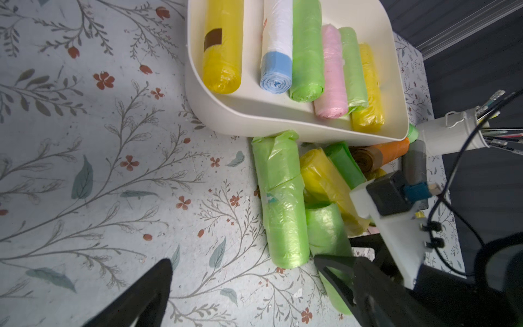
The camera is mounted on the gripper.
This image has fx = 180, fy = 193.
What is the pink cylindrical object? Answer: It looks like a roll of thin plastic bags.
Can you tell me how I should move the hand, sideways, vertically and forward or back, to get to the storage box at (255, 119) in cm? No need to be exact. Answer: left 1 centimetre / up 5 centimetres / forward 10 centimetres
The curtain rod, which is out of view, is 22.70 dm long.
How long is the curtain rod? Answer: 22.70 dm
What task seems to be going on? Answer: The rolls of plastic bags seem to be getting sorted into or out of a white container.
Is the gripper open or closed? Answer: The gripper looks open, with its two dark fingers spread apart.
